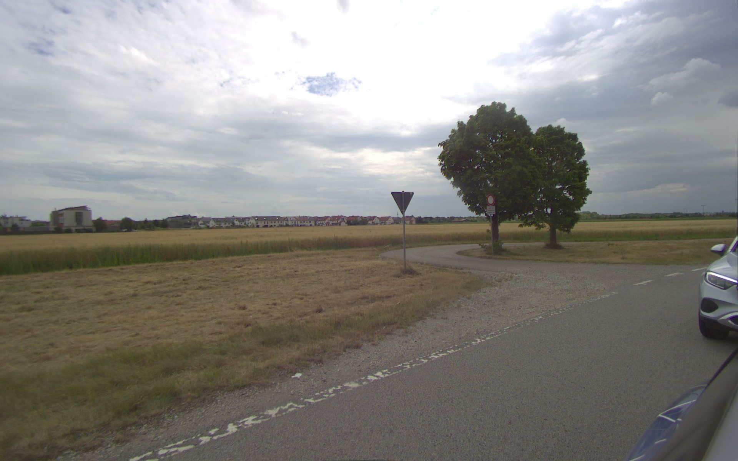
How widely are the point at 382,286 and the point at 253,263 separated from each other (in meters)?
7.21

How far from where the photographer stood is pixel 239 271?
44.0 feet

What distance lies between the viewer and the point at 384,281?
10893 millimetres

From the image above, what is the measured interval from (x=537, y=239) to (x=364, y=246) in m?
16.9

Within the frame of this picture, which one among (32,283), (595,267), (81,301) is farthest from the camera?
(595,267)

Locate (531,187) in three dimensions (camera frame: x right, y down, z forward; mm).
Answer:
(9118, -2033, 20739)

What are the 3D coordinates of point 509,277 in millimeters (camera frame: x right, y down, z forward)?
(4377, 1491, 11525)

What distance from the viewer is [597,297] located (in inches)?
307

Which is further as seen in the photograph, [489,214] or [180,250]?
[489,214]

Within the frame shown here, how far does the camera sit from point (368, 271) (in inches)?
538

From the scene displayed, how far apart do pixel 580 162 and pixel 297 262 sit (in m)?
19.6

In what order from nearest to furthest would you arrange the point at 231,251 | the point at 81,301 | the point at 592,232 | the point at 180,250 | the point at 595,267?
the point at 81,301, the point at 595,267, the point at 180,250, the point at 231,251, the point at 592,232

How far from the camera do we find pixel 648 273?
474 inches

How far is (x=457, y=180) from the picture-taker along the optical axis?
2148 centimetres

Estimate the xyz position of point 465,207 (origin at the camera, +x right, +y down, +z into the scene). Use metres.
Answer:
(5.52, -0.97, 20.73)

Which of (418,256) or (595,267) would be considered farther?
(418,256)

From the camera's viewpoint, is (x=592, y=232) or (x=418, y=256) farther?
(x=592, y=232)

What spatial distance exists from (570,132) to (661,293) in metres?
21.4

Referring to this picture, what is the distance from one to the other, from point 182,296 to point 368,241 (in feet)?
67.4

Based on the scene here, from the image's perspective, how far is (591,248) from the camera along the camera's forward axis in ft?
77.7

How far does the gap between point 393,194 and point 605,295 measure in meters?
6.61

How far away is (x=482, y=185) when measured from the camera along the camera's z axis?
2103 cm

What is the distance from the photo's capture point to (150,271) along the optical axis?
14636 mm
